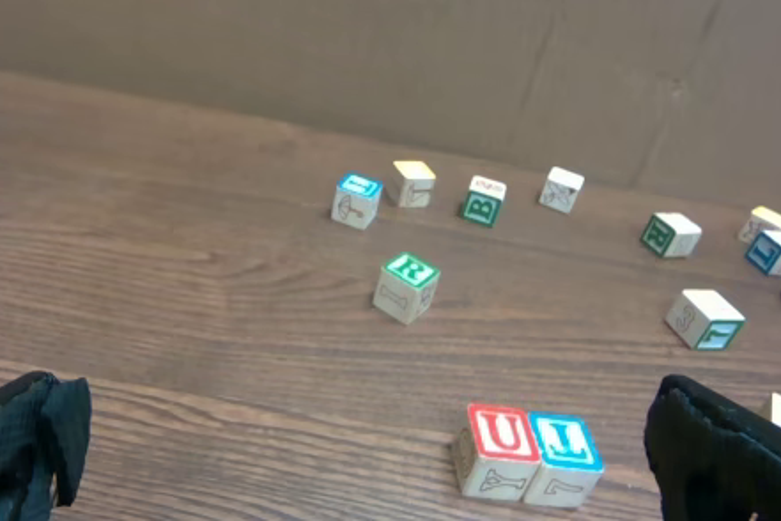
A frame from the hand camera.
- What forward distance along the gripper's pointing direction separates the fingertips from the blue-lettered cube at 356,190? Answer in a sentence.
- The axial distance from the jaws to the blue-lettered cube at 356,190 is 33.8 cm.
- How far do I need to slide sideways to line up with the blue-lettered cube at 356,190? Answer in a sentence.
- The off-center distance of the blue-lettered cube at 356,190 from the gripper centerline is 0.9 cm to the right.
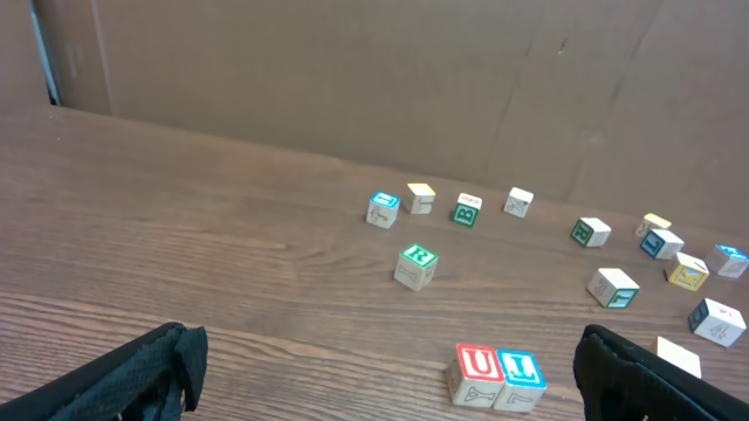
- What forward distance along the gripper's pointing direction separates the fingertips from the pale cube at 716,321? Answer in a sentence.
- The axial distance from the jaws to the pale cube at 716,321 is 21.8 cm.
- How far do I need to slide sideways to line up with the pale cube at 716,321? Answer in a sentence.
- The off-center distance of the pale cube at 716,321 from the gripper centerline is 33.9 cm to the right.
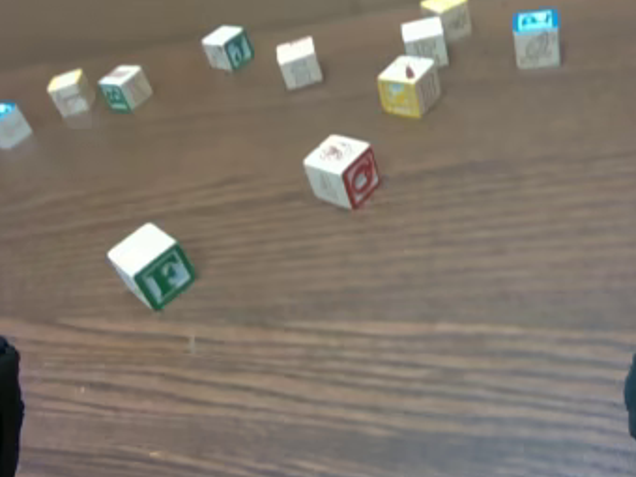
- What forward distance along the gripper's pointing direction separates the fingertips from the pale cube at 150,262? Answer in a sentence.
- The axial distance from the jaws to the pale cube at 150,262 is 19.3 cm.
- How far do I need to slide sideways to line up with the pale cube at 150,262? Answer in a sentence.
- The off-center distance of the pale cube at 150,262 from the gripper centerline is 10.1 cm to the left.
